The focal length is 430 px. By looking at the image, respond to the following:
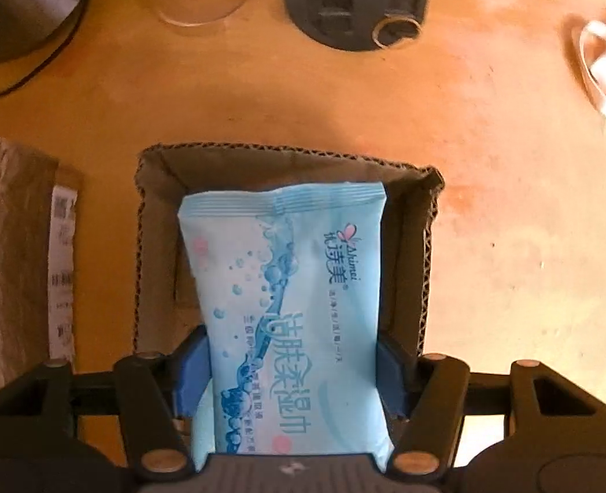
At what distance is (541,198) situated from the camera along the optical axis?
0.833ft

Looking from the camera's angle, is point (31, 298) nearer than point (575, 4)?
Yes

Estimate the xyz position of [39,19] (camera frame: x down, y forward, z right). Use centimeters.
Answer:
(-13.8, 19.8, -16.1)

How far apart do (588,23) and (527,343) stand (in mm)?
248

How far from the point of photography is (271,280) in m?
0.14

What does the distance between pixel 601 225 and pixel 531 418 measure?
10.26 inches

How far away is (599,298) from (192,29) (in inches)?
13.39

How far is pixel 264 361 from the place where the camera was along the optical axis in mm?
132

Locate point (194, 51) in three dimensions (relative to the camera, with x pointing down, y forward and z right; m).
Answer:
(-0.129, 0.257, -0.071)

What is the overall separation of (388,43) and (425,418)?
0.767ft

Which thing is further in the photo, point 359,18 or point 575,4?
point 575,4

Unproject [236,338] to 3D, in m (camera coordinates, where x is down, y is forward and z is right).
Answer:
(0.029, 0.133, -0.021)

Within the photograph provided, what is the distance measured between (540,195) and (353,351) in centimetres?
19.9

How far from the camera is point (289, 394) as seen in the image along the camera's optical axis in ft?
0.43

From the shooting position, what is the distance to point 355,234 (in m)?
0.14

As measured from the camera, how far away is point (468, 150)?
0.26 metres

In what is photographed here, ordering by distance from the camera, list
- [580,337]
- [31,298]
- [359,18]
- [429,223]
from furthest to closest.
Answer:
[580,337]
[359,18]
[31,298]
[429,223]

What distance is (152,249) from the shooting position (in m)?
0.19

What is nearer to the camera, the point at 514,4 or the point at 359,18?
the point at 359,18

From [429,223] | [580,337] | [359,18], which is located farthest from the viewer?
[580,337]

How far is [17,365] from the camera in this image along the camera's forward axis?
0.576 feet

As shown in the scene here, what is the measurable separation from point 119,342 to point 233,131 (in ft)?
0.49

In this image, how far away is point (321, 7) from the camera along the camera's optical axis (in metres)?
0.21
